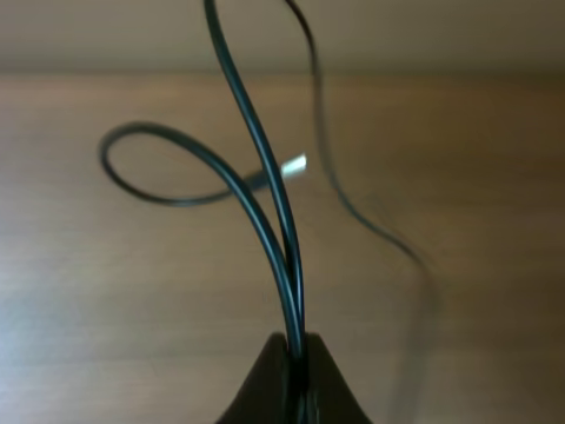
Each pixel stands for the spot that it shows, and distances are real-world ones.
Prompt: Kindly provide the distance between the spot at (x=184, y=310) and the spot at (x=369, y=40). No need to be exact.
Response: Close to 0.27 m.

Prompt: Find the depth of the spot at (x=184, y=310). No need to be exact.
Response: The depth is 0.28 m.

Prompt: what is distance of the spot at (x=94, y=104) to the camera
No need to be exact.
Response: About 0.33 m from the camera.

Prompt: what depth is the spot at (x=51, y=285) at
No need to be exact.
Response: Roughly 0.28 m from the viewpoint.

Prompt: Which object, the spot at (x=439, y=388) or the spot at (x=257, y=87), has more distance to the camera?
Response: The spot at (x=257, y=87) sits farther back.

